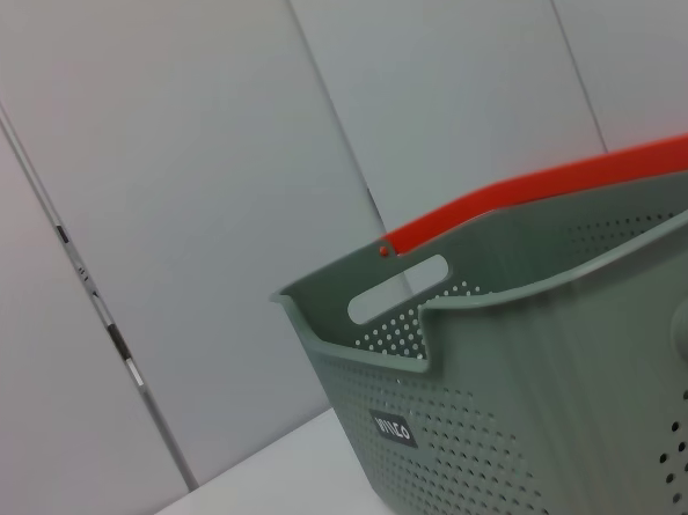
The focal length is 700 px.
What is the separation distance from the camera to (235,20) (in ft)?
2.79

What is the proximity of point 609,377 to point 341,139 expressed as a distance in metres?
0.65

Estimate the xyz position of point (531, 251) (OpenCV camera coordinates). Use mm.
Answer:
(172, -5, 644)

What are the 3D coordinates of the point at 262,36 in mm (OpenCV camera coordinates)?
(-99, -269, 864)

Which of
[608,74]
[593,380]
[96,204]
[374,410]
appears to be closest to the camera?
[593,380]

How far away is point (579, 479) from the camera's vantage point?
30.4 centimetres

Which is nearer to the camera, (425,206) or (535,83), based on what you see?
(535,83)

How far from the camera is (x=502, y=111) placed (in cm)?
65.8

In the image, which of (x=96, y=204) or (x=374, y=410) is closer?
(x=374, y=410)

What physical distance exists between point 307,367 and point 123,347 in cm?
21.8

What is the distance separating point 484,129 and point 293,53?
304 millimetres

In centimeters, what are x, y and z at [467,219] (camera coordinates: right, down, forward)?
(11.7, -3.6, 66.5)

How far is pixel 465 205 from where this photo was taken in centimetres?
66.5

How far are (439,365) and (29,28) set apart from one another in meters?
0.64

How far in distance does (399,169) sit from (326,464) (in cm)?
34.9

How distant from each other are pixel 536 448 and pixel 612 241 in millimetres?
296

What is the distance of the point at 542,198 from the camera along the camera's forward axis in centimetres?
61.5

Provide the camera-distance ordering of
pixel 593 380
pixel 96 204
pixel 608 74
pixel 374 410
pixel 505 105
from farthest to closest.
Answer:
1. pixel 96 204
2. pixel 505 105
3. pixel 608 74
4. pixel 374 410
5. pixel 593 380

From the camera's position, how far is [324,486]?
655 mm

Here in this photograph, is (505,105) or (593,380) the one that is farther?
(505,105)

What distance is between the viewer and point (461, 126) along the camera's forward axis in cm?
71.3

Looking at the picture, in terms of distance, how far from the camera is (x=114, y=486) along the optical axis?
0.77m

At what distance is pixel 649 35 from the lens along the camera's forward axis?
0.51 meters
